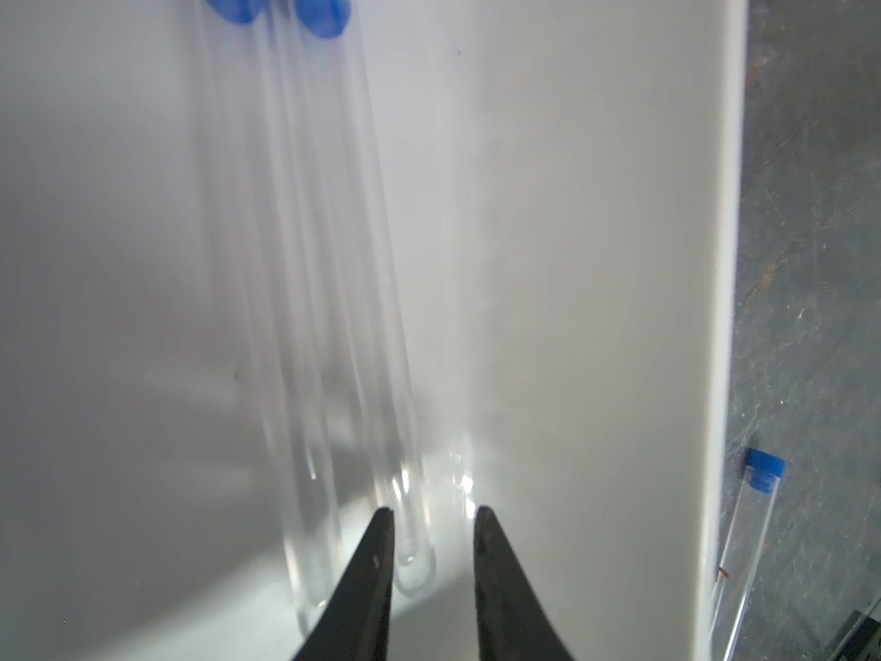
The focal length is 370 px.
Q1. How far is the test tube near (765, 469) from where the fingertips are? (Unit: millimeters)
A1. Roughly 226 millimeters

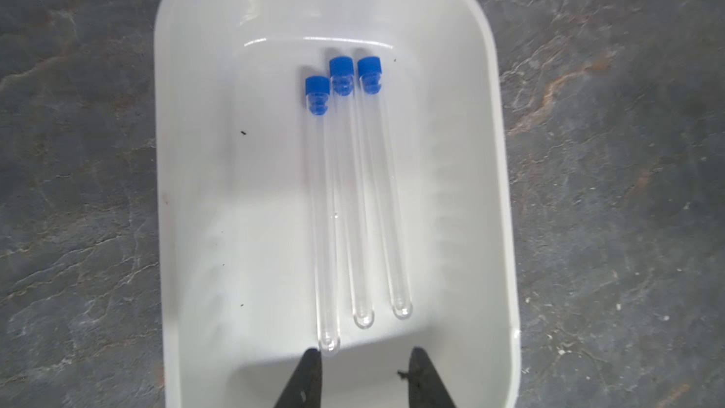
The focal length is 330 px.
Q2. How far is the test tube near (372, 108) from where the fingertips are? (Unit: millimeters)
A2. Roughly 157 millimeters

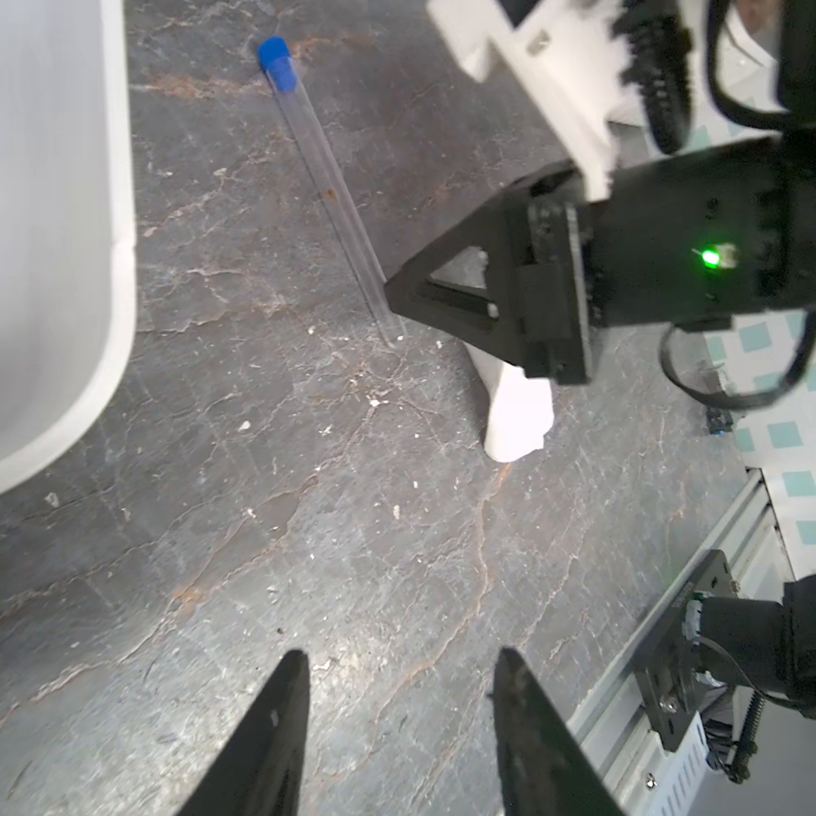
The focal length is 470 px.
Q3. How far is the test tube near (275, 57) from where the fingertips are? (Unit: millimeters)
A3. Roughly 280 millimeters

